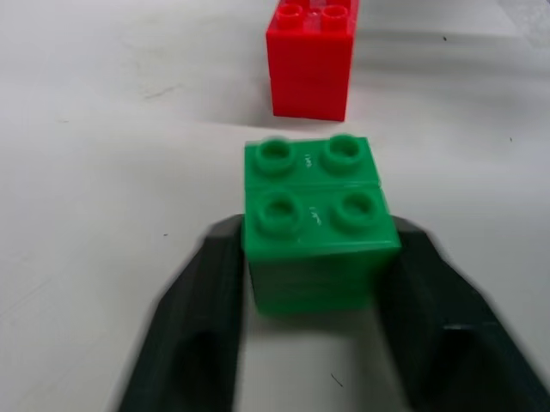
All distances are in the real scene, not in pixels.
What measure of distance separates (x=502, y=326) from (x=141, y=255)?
0.097m

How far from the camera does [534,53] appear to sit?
6.35 inches

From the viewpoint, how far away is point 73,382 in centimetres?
8.9

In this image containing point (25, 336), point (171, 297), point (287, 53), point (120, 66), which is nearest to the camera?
point (171, 297)

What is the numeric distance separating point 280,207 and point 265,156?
0.017 meters

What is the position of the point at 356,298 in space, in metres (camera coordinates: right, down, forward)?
(0.022, 0.025, 0.091)

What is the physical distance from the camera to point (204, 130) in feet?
0.470

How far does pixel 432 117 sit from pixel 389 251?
0.293 ft

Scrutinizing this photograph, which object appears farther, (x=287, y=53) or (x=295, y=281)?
(x=287, y=53)

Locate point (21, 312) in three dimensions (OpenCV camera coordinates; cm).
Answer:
(-7.7, 3.2, 10.1)

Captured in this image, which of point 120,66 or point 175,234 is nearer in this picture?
point 175,234

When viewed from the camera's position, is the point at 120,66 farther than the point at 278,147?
Yes

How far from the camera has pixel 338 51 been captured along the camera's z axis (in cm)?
11.7

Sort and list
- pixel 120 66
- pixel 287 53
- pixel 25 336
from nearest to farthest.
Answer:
pixel 25 336 < pixel 287 53 < pixel 120 66

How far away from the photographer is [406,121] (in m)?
0.139

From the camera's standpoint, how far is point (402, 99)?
14.7 centimetres

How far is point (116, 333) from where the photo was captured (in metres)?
0.095

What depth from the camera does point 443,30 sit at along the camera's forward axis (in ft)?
0.576

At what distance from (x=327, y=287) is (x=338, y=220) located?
0.69 inches

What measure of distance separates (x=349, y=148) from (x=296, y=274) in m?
0.036

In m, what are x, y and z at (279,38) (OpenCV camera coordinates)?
(0.001, -0.059, 0.118)

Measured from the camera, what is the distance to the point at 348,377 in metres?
0.083
